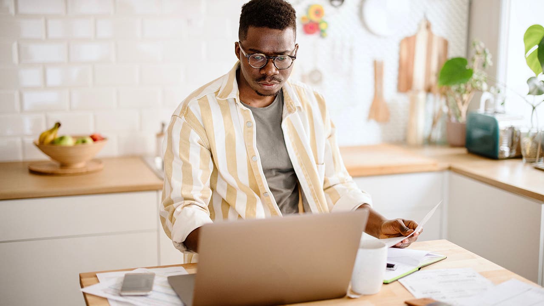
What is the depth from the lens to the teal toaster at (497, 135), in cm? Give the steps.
Opposite edges: (465, 135), (520, 135)
Physical size across the view ≈ 27.2 cm
Apparent size = 520 − 465 = 55 px
Focal length ≈ 550 px
Depth = focal length × physical size ÷ apparent size = 550 × 27.2 ÷ 55 = 272.0 cm
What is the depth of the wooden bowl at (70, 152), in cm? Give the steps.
Opposite edges: (34, 144), (107, 140)
Physical size across the view ≈ 32.3 cm
Apparent size = √((107 − 34)² + (144 − 140)²) = 73 px
Depth = focal length × physical size ÷ apparent size = 550 × 32.3 ÷ 73 = 243.4 cm
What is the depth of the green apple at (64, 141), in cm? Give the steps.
Opposite edges: (52, 141), (74, 141)
Physical size across the view ≈ 9.8 cm
Apparent size = 74 − 52 = 22 px
Depth = focal length × physical size ÷ apparent size = 550 × 9.8 ÷ 22 = 245.0 cm
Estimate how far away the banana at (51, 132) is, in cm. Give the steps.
Opposite edges: (37, 142), (61, 125)
Physical size across the view ≈ 13.1 cm
Apparent size = √((61 − 37)² + (142 − 125)²) = 29 px
Depth = focal length × physical size ÷ apparent size = 550 × 13.1 ÷ 29 = 248.4 cm
